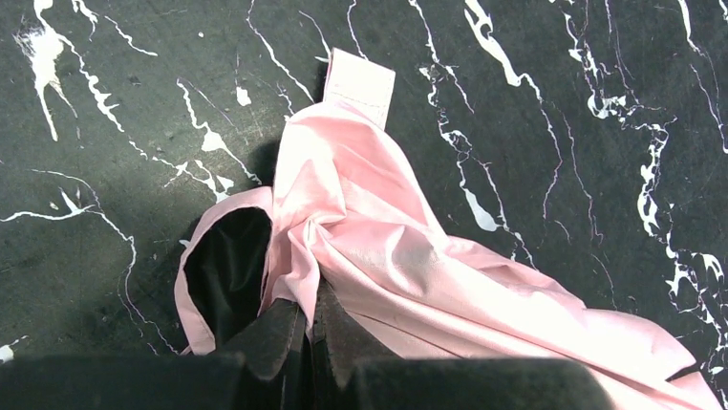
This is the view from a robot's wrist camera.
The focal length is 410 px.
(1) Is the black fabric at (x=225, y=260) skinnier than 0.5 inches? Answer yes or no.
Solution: no
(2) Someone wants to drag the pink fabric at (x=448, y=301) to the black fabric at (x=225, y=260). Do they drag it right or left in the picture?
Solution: left
